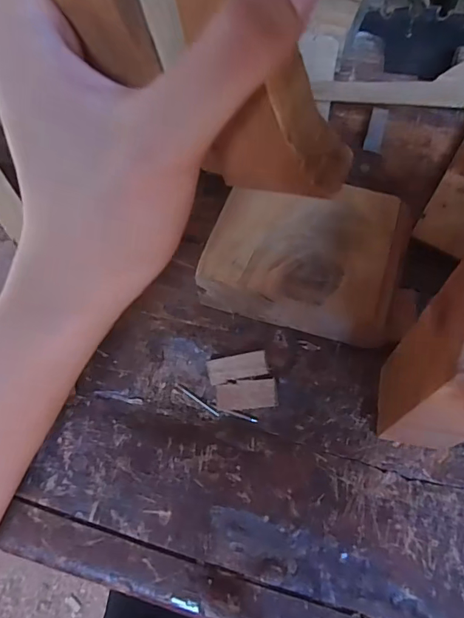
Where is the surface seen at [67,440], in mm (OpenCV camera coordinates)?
(-87, 70, 236)

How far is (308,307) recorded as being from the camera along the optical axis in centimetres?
22.9

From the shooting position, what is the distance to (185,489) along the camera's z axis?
8.92 inches

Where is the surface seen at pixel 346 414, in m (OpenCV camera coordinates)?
(0.062, 0.057, 0.242)

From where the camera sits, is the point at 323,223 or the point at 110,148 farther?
the point at 323,223

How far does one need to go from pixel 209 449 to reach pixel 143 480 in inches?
1.45

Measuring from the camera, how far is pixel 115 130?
0.125m

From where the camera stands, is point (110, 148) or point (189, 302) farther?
point (189, 302)

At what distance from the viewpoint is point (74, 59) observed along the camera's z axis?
13.0cm

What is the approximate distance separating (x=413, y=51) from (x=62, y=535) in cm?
46.5

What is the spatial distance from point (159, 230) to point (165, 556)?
0.526ft

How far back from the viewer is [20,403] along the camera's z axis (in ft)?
0.547

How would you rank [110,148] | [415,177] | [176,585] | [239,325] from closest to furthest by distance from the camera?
[110,148]
[176,585]
[239,325]
[415,177]

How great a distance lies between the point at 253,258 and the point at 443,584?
180 millimetres

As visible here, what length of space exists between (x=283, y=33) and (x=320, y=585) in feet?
0.753

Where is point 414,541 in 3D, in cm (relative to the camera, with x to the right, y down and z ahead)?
(8.8, 11.2, 21.6)

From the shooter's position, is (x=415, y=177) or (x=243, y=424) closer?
(x=243, y=424)

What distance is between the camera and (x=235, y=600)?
0.210m

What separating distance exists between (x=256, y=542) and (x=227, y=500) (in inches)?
0.94

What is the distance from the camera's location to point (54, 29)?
0.128 m

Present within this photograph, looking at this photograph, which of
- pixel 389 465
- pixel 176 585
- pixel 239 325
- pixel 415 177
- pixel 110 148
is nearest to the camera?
pixel 110 148

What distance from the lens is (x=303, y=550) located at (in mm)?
218

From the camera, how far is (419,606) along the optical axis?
20.7cm
